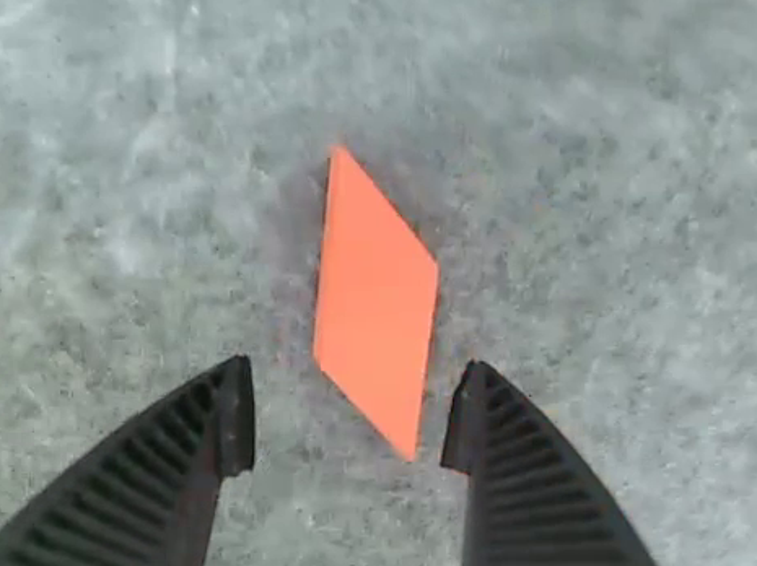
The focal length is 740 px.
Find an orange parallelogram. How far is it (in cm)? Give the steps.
Position in the image: (376, 304)
Endpoints: (317, 298), (437, 309)
Apparent span = √((437 − 317)² + (309 − 298)²) = 121 px
Actual span ≈ 2.8 cm
Distance from the camera = focal length × actual span / apparent span = 740 × 2.8 / 121 = 17.1 cm
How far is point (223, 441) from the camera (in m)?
0.119
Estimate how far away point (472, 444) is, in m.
0.109
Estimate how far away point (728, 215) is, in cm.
18.4
